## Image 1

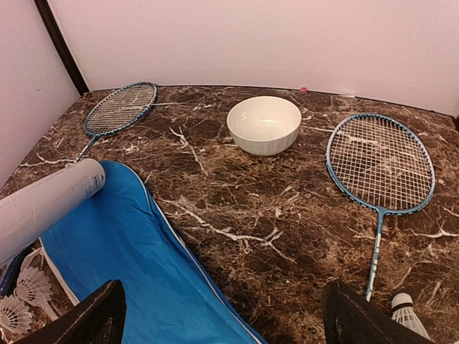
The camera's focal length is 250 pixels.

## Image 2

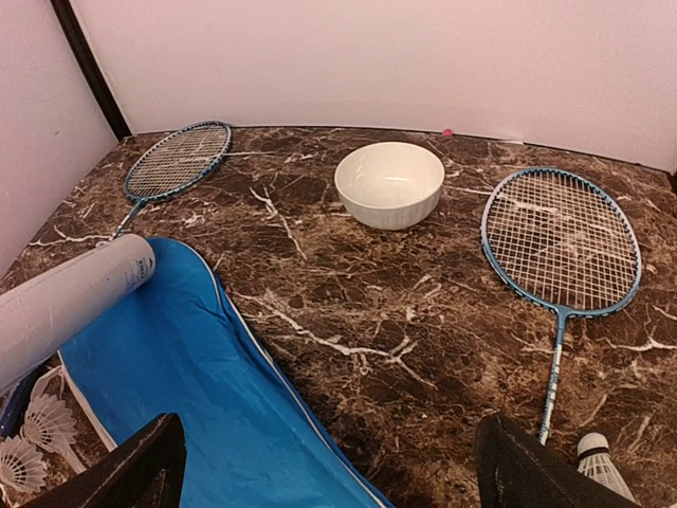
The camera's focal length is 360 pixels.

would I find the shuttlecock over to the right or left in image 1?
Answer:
right
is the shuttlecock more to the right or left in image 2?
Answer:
right
